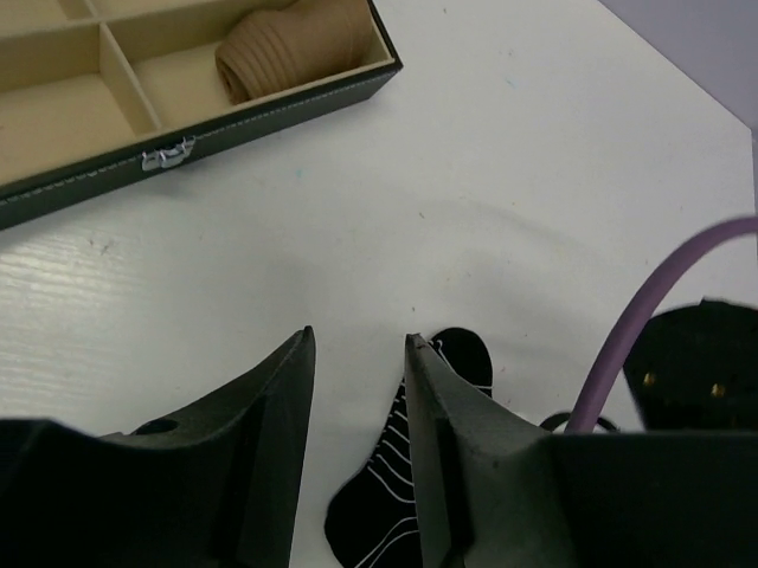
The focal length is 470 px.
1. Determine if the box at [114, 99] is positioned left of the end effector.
yes
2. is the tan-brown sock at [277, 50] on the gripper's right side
no
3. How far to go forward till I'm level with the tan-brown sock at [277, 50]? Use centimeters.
about 19.2 cm
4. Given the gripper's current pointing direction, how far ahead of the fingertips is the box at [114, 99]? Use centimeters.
about 16.1 cm
